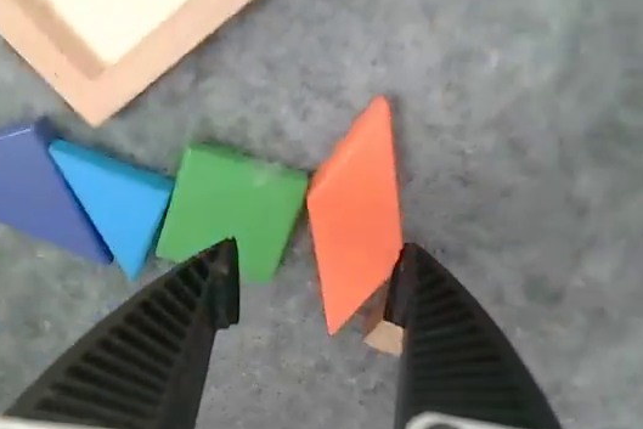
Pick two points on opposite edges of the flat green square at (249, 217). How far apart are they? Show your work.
True span ~ 3.6 cm
Opposite edges: (171, 196), (294, 230)
Apparent span = sqrt((294 - 171)**2 + (230 - 196)**2) = 128 px
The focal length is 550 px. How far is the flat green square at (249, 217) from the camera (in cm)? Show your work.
Depth = focal length * true span / apparent span = 550 * 3.6 / 128 = 15.5 cm
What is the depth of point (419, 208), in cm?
16.7
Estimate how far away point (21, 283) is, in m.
0.179
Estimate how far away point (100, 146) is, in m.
0.158
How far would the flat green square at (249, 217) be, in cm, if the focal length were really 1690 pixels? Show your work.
Depth = focal length * true span / apparent span = 1690 * 3.6 / 128 = 47.5 cm
